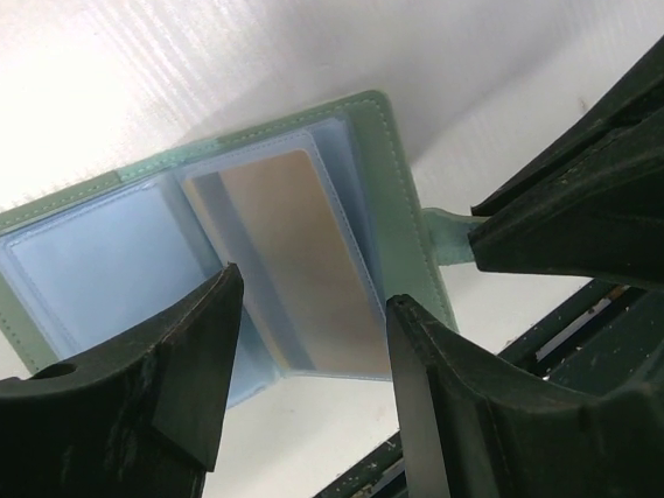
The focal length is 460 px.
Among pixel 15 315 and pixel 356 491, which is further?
pixel 356 491

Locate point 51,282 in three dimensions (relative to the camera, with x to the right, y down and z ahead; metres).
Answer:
(-0.098, 0.012, 0.158)

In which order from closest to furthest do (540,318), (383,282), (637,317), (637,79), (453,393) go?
(453,393) < (637,79) < (383,282) < (540,318) < (637,317)

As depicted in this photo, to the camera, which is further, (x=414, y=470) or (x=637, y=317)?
(x=637, y=317)

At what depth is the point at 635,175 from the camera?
0.091 m

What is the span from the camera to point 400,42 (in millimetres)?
178

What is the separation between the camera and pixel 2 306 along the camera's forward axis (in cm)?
15.8

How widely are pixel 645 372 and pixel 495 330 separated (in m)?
0.122

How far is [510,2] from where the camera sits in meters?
0.187

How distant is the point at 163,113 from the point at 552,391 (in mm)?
146

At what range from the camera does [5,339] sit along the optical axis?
16.3cm

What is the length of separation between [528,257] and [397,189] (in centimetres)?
4.2

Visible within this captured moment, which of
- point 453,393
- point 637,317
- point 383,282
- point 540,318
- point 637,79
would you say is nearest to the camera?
point 453,393

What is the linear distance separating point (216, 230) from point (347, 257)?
4.8cm

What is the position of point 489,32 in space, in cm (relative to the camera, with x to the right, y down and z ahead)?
(6.5, -9.0, 18.7)

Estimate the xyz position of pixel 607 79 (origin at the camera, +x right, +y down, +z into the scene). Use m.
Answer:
(0.129, -0.079, 0.212)

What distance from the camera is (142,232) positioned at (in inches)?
6.35

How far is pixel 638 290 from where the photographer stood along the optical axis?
262 mm

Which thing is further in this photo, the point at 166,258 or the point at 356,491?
the point at 356,491

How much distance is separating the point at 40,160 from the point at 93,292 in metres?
0.048

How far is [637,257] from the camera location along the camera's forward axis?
0.112 meters

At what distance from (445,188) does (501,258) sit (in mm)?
80

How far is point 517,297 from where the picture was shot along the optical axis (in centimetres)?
23.1
